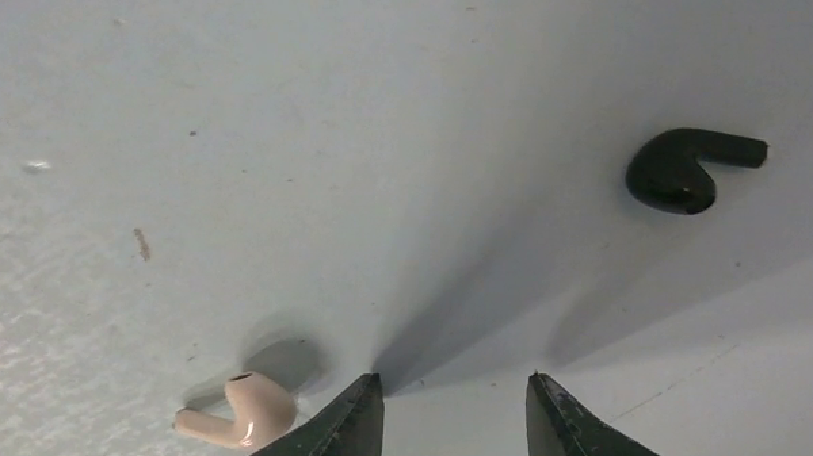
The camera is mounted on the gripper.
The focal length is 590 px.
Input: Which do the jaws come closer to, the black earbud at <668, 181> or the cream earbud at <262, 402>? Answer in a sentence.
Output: My pick is the cream earbud.
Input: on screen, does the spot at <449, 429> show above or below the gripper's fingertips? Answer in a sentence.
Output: In the camera image, the spot at <449, 429> is below the gripper's fingertips.
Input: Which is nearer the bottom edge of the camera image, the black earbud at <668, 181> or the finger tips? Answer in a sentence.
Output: The finger tips are closer to the bottom edge than the black earbud at <668, 181>.
